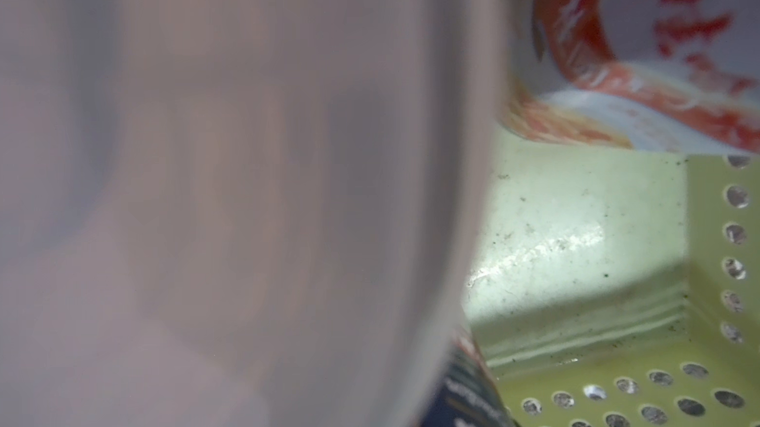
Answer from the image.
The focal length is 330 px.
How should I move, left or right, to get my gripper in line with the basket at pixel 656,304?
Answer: Right
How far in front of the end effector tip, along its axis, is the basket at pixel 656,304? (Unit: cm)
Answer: 6.6 cm
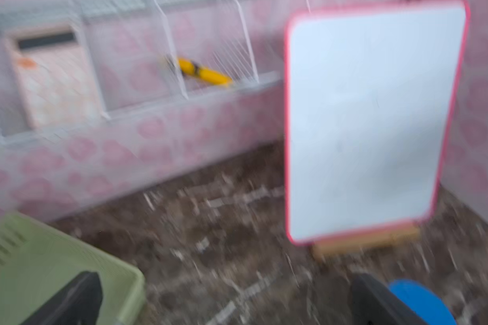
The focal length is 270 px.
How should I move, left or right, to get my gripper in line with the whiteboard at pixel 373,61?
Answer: Right
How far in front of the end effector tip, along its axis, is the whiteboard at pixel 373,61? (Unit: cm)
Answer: 29.2 cm
